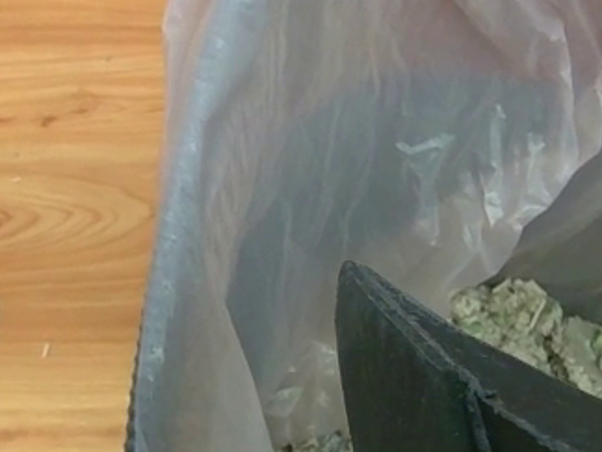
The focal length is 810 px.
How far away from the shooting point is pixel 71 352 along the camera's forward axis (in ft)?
1.370

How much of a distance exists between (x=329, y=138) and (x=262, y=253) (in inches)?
1.78

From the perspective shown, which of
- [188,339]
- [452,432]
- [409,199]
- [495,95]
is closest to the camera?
[452,432]

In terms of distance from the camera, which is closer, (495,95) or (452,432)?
(452,432)

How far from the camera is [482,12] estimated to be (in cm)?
23.1

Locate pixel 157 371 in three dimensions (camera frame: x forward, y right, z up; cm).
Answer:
(13.2, -2.4, -2.4)

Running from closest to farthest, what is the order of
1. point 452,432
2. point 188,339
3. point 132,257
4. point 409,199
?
point 452,432 → point 188,339 → point 409,199 → point 132,257

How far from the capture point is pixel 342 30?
0.219 metres

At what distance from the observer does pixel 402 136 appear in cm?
27.5

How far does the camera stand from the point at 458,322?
16.26 inches

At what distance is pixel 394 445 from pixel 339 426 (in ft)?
0.770

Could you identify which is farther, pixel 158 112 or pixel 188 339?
pixel 158 112

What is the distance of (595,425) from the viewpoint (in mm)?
84

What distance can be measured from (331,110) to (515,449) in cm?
18.3

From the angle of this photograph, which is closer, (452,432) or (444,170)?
(452,432)

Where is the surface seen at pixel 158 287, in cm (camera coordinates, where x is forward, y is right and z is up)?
(13.9, -2.5, -1.1)

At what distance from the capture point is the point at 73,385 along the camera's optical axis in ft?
1.350

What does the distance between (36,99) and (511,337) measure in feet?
0.977

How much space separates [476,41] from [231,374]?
0.419 feet

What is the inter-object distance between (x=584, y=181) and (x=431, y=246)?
56 millimetres

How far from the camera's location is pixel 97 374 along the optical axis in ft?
1.366

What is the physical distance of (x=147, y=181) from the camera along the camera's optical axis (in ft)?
1.510

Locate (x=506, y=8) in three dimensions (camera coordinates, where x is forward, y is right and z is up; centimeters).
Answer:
(23.0, 5.5, 6.0)
